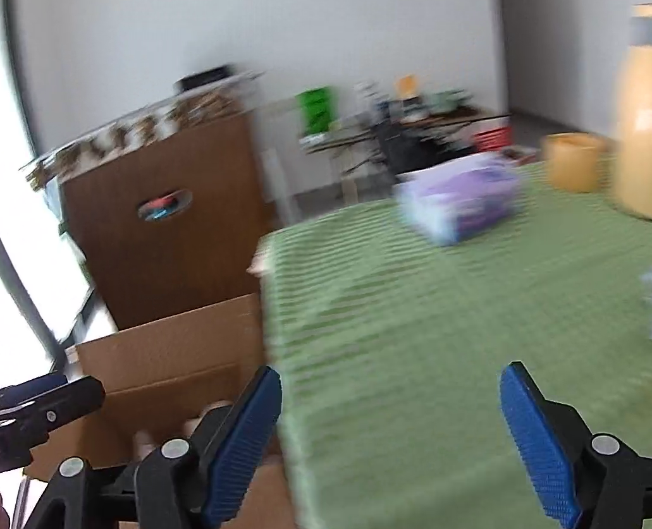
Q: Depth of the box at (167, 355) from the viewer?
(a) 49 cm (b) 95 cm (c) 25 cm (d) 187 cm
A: a
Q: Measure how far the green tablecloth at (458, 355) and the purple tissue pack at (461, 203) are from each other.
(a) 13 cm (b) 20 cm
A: b
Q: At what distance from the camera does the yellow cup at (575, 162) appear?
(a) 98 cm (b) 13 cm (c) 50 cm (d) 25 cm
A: c
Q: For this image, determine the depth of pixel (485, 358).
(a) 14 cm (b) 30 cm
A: b
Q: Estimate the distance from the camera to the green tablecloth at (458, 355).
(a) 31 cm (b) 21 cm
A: a
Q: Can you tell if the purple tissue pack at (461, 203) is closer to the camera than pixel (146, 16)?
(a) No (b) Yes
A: b
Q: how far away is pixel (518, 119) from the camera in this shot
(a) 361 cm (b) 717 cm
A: a
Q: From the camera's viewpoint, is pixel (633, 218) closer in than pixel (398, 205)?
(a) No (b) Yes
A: b
